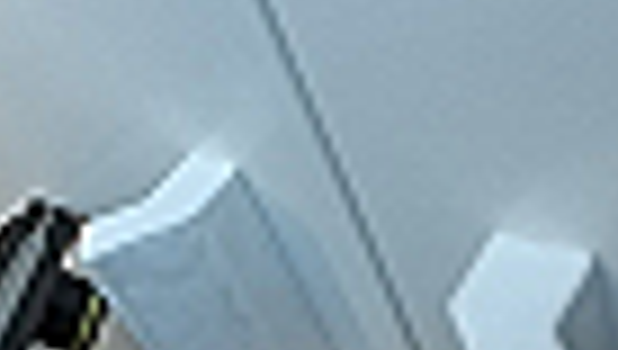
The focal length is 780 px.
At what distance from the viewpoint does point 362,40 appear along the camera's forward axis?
0.107 metres

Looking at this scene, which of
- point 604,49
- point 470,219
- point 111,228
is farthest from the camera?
point 111,228

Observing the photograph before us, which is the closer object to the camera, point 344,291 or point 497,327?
point 497,327

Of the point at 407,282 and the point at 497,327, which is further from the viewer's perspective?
the point at 407,282

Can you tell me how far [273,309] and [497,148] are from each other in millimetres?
70

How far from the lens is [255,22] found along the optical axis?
0.117 m

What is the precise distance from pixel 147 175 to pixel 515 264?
3.57 inches

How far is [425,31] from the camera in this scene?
100mm

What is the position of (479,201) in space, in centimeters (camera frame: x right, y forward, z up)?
(2.4, 11.5, -0.4)

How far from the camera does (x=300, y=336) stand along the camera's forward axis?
166mm

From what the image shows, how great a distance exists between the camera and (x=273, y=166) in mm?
140

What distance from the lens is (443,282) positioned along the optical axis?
134mm

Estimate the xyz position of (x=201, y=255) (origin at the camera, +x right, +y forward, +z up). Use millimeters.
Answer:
(-20, 146, -15)

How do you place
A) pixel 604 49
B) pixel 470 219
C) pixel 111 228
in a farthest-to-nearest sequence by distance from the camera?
pixel 111 228 → pixel 470 219 → pixel 604 49

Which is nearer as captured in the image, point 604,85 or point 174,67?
point 604,85

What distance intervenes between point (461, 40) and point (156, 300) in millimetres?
83

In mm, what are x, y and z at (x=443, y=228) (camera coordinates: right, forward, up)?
(21, 124, -8)

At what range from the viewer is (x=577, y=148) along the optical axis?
98 millimetres

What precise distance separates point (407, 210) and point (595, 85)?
4.2 cm

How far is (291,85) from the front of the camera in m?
0.122

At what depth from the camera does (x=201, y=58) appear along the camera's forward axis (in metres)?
0.132
